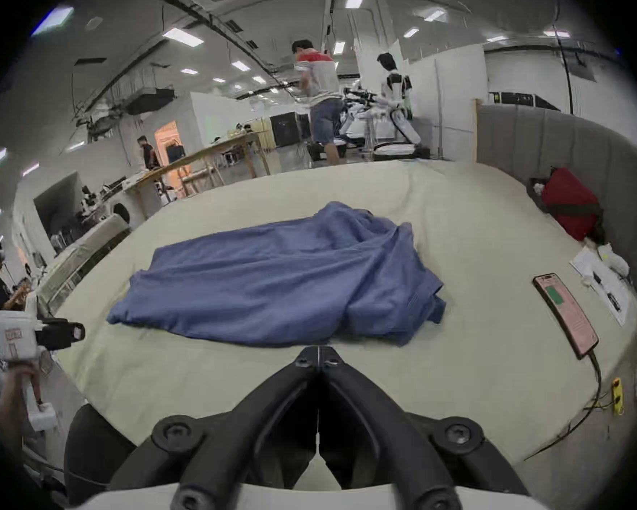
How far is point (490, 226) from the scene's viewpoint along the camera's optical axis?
0.350 meters

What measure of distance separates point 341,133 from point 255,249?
474.9 cm

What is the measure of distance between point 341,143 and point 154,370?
3.892 metres

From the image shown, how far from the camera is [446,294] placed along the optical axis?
240 mm

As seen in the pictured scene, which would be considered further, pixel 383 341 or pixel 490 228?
pixel 490 228

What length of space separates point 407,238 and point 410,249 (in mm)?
26

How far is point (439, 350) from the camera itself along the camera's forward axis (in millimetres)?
182

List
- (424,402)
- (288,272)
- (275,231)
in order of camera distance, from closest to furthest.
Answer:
(424,402)
(288,272)
(275,231)

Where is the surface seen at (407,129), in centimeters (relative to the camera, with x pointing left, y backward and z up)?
(-105.8, -202.0, 150.4)

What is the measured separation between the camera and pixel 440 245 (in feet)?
1.070

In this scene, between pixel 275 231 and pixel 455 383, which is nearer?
pixel 455 383

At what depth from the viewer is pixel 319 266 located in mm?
287

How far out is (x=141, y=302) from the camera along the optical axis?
0.298m

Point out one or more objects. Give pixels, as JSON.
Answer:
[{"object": "phone", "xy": [567, 315]}, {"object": "grey headboard", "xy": [590, 154]}, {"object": "red bag", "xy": [568, 202]}]

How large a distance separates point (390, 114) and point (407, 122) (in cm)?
22.0

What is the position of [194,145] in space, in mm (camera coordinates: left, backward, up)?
(4040, -5323, 3623)

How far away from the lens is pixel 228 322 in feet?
0.838

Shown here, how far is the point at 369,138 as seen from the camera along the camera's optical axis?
387.1cm
